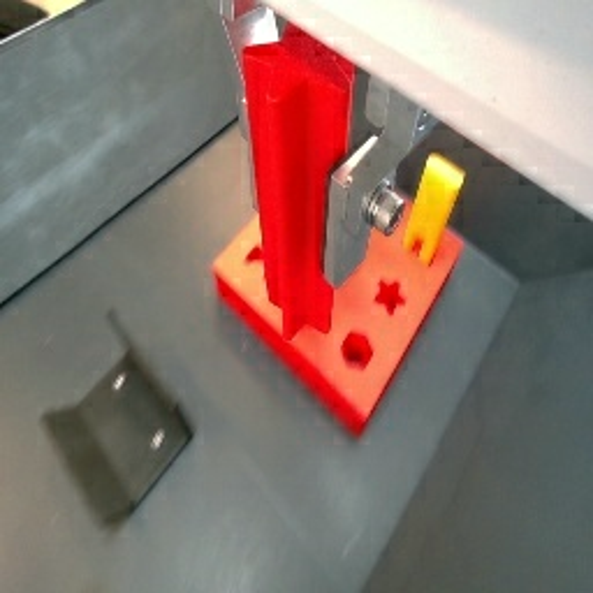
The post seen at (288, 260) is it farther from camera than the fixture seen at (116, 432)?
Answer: nope
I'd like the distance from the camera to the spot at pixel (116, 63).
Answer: 54.1 cm
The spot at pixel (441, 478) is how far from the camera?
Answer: 37.3 cm
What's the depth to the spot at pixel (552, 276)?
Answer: 46.6 cm
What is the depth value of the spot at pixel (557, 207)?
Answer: 43.3 cm
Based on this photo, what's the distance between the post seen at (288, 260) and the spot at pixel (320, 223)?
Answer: 1.6 cm
